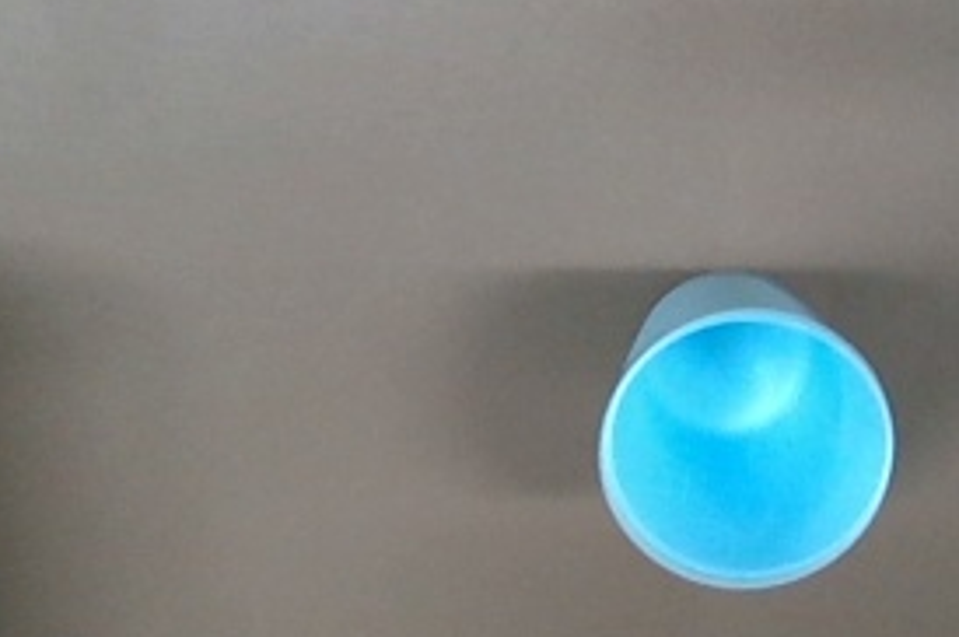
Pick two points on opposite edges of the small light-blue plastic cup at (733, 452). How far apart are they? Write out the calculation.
Real span ≈ 8.2 cm
Edge pixels: (603, 492), (888, 406)
Span in pixels = √((888 − 603)² + (492 − 406)²) = 298 px
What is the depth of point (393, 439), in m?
0.449
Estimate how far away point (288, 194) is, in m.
0.432
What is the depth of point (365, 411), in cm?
44.7
